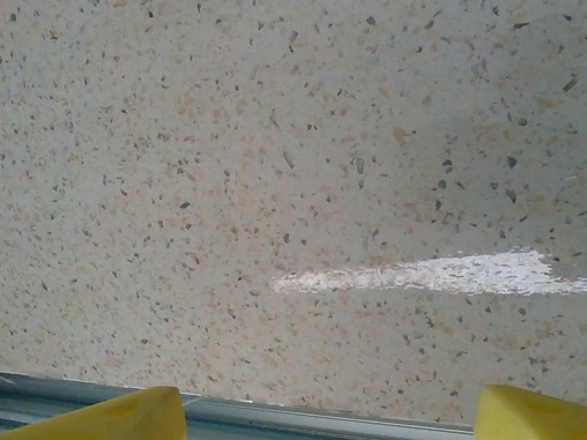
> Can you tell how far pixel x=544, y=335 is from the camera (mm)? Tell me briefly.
137 millimetres from the camera.
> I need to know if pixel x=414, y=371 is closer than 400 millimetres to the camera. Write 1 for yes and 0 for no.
1
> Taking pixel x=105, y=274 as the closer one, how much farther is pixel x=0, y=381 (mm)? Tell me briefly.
That's about 100 millimetres.
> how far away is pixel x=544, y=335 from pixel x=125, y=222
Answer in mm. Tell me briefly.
About 177 millimetres.
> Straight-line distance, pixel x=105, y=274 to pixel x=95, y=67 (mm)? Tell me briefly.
My estimate is 99 millimetres.
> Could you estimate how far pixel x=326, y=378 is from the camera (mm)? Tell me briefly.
184 millimetres or so.
